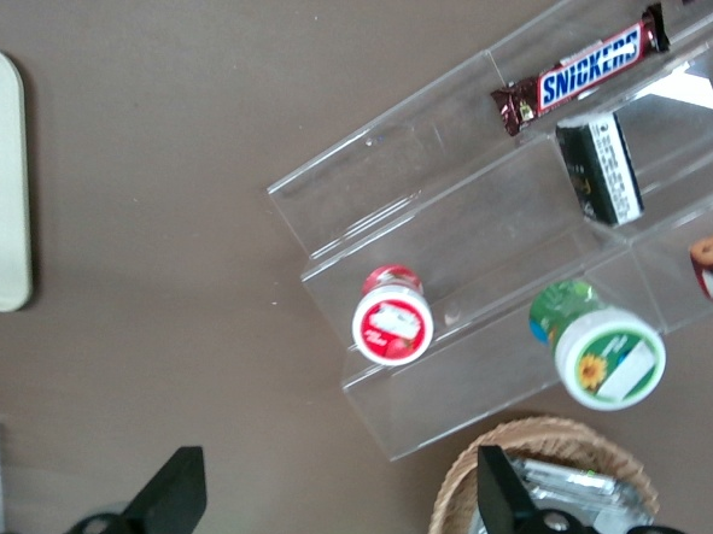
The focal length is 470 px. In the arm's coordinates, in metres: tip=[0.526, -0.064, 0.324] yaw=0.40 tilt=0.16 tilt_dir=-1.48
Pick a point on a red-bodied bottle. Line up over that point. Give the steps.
Red-bodied bottle: pixel (392, 329)
Where the gripper would land: (370, 301)
Error right in the picture ≈ 0.014 m
Error up in the picture ≈ -0.020 m
Picture right, in the arm's axes = (cos(yaw), sin(yaw)) = (cos(0.40), sin(0.40)) = (0.921, 0.389)
Picture up, in the arm's axes = (-sin(yaw), cos(yaw)) = (-0.389, 0.921)
Move = error right × picture right + error up × picture up = 0.014 × (0.921, 0.389) + (-0.020) × (-0.389, 0.921) = (0.021, -0.013) m
New position = tip + move = (0.526, -0.064) + (0.021, -0.013) = (0.547, -0.077) m
Distance to move = √(0.021² + (-0.013)²) = 0.025 m
Lined up before the move (within 0.02 m)? 0.025 ≥ 0.02, so no
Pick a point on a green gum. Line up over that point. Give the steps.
Green gum: pixel (608, 358)
Where the gripper would land: (370, 301)
Error right in the picture ≈ 0.133 m
Error up in the picture ≈ -0.014 m
Picture right, in the arm's axes = (cos(yaw), sin(yaw)) = (cos(0.40), sin(0.40)) = (0.921, 0.389)
Picture up, in the arm's axes = (-sin(yaw), cos(yaw)) = (-0.389, 0.921)
Move = error right × picture right + error up × picture up = 0.133 × (0.921, 0.389) + (-0.014) × (-0.389, 0.921) = (0.128, 0.039) m
New position = tip + move = (0.526, -0.064) + (0.128, 0.039) = (0.654, -0.025) m
Distance to move = √(0.128² + 0.039²) = 0.134 m
Lined up before the move (within 0.02 m)? 0.134 ≥ 0.02, so no
